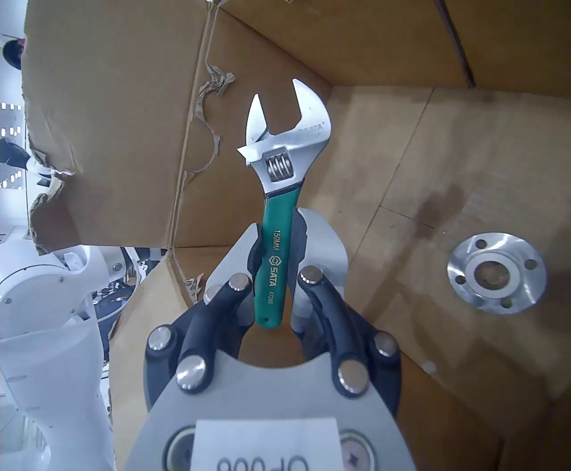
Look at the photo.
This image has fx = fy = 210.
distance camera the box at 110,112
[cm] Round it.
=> 16 centimetres.
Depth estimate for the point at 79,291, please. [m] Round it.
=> 0.24 metres.
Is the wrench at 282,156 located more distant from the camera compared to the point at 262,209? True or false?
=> False.
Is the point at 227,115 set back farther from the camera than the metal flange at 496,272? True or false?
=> True.
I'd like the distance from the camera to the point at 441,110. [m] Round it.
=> 0.17 metres.
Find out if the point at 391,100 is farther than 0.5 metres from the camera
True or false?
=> False.
